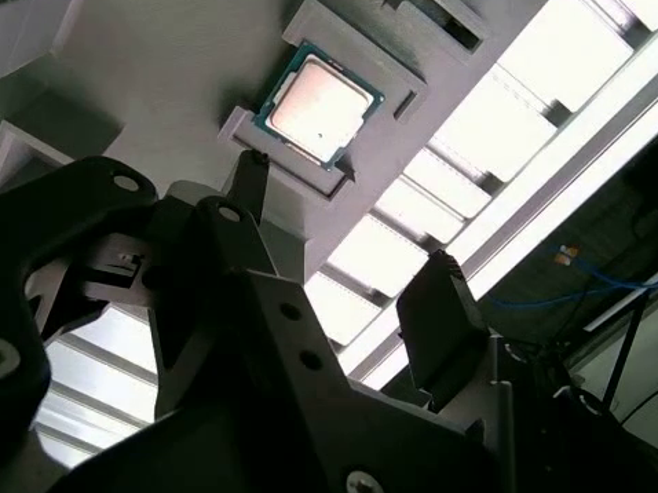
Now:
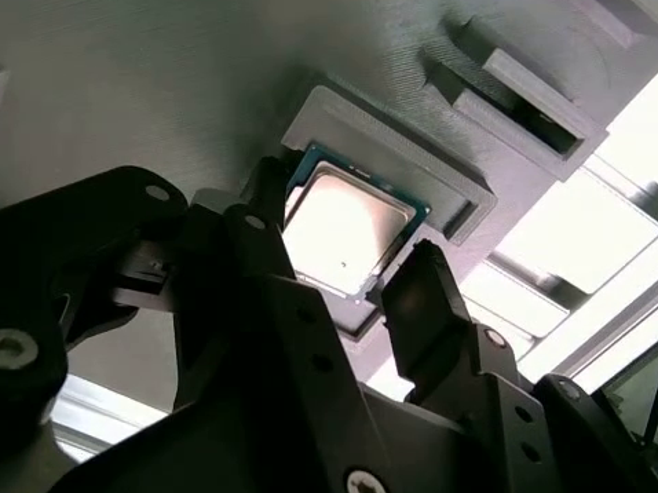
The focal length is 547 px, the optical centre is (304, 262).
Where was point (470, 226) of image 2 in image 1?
[411, 109]
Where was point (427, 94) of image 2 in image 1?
[384, 10]
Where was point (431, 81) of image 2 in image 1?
[387, 2]
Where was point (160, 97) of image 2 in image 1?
[198, 4]
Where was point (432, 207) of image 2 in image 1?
[386, 95]
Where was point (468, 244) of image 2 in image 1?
[411, 127]
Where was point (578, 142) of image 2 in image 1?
[480, 41]
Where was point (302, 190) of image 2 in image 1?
[295, 75]
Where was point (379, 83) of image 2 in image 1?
[351, 2]
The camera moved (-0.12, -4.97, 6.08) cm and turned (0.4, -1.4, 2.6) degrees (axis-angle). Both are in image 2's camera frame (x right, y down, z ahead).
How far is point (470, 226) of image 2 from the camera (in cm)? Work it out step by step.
Same point in image 1: (411, 109)
Lens distortion: small
Without the rotation = (411, 109) rotated by (-0.4, 1.4, -2.6) degrees = (418, 107)
Parallax in y = 107 - 226 = -119 px
Pixels from centre = 107 - 262 = -155 px
Depth = (focal length * move down - pixels from centre * move ahead) / parallax = (547 * (-4.97) - (-155) * 6.08) / (-119) = (-2718.59 - (-942.4)) / (-119) = -1776.19 / (-119) = 14.9 cm
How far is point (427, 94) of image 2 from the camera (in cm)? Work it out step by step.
Same point in image 1: (384, 10)
Lens distortion: small
Without the rotation = (384, 10) rotated by (-0.4, 1.4, -2.6) degrees = (386, 10)
Parallax in y = 10 - 94 = -84 px
Pixels from centre = 10 - 262 = -252 px
Depth = (focal length * move down - pixels from centre * move ahead) / parallax = (547 * (-4.97) - (-252) * 6.08) / (-84) = (-2718.59 - (-1532.16)) / (-84) = -1186.43 / (-84) = 14.1 cm
